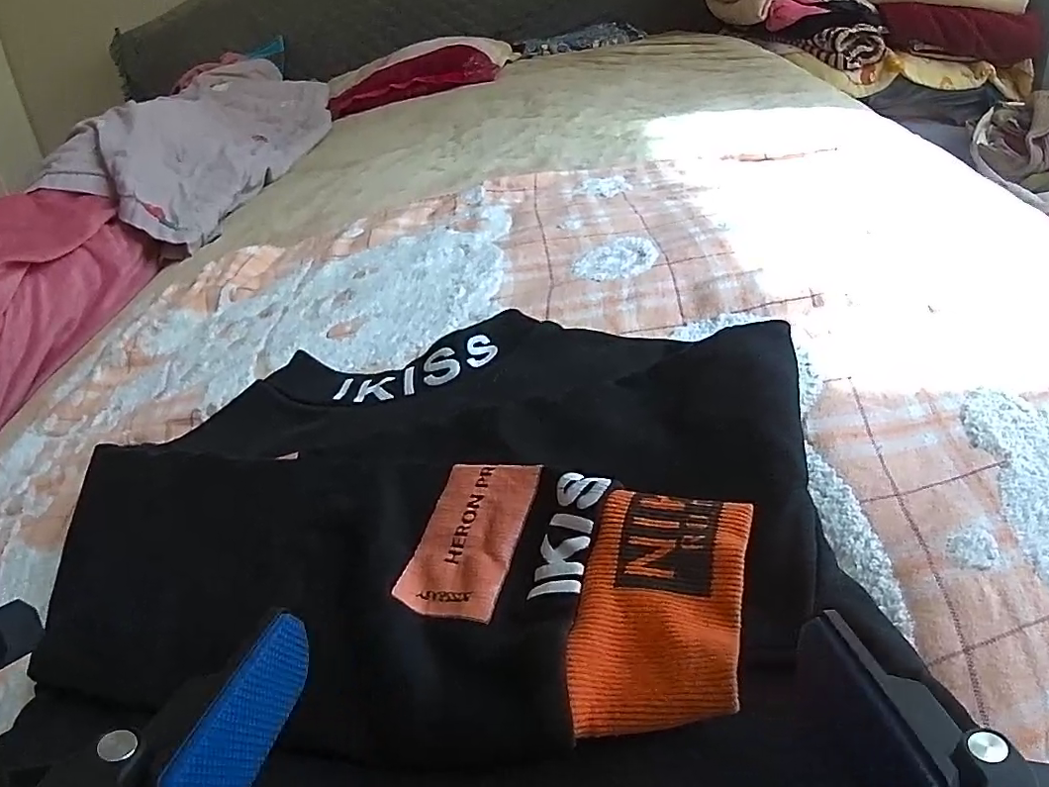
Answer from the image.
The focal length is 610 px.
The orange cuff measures five centimetres across.
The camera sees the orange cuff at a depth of seventeen centimetres.
